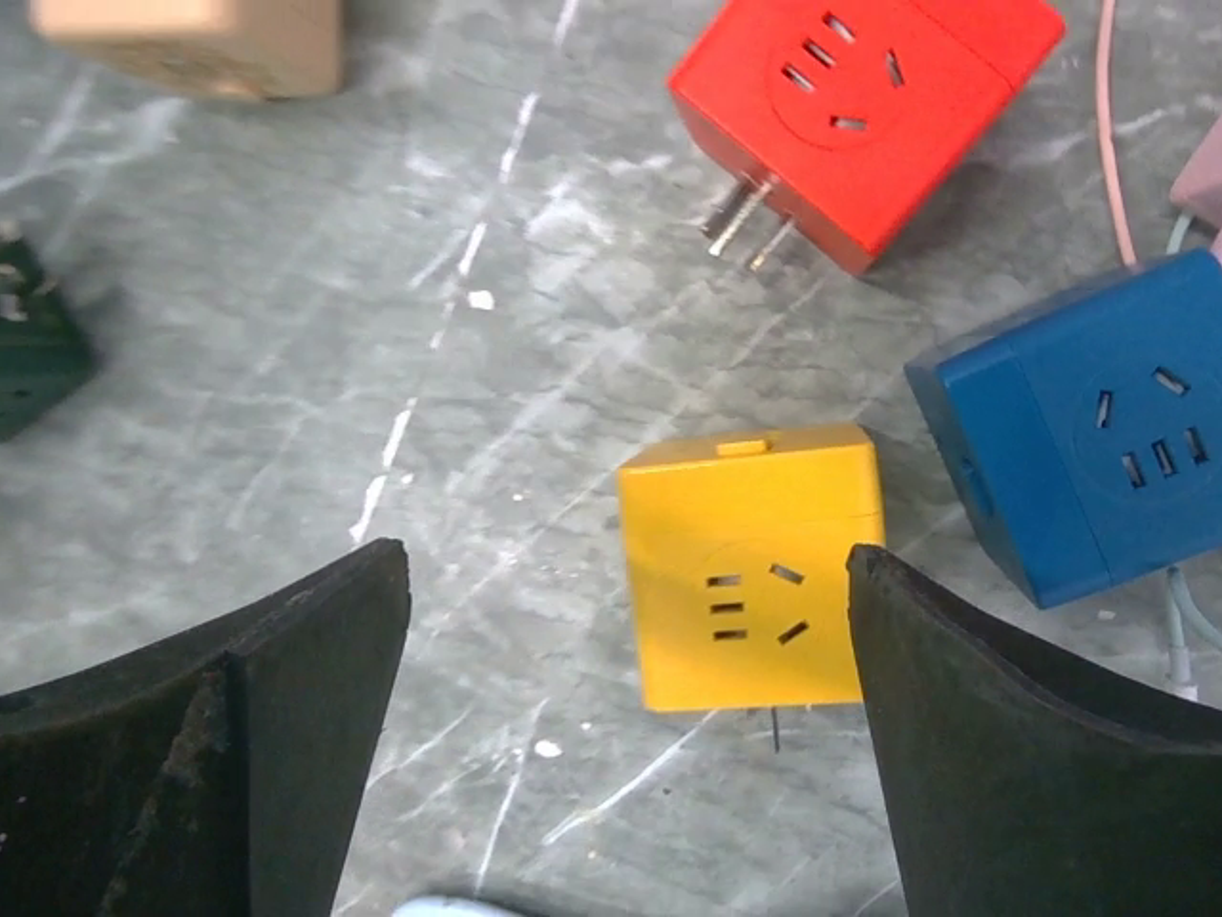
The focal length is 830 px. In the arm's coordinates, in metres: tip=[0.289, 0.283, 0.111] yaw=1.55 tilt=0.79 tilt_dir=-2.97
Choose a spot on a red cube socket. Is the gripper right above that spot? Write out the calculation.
Red cube socket: at (841, 94)
Where the gripper would land: (662, 523)
Gap right in the picture ≈ 0.037 m
Gap up in the picture ≈ 0.090 m
Picture right, in the arm's axes = (cos(yaw), sin(yaw)) = (cos(1.55), sin(1.55)) = (0.021, 1.000)
Picture up, in the arm's axes = (-sin(yaw), cos(yaw)) = (-1.000, 0.021)
Move = gap right * picture right + gap up * picture up = 0.037 * (0.021, 1.000) + 0.090 * (-1.000, 0.021) = (-0.089, 0.039) m
Target = tip + move = (0.289, 0.283) + (-0.089, 0.039) = (0.200, 0.322) m
Distance to move = sqrt((-0.089)^2 + 0.039^2) = 0.097 m
Lined up (within 0.02 m)? 0.097 >= 0.02, so no
